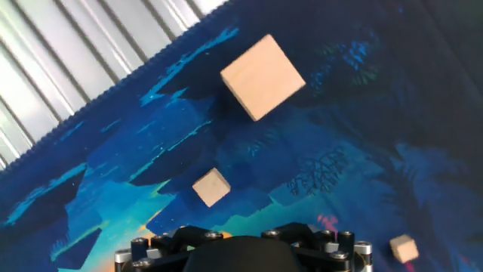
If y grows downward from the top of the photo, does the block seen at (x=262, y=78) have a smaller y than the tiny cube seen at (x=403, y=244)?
yes
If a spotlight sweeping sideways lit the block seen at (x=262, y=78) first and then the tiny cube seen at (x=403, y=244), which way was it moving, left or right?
right
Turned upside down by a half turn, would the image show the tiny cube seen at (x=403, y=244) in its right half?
no
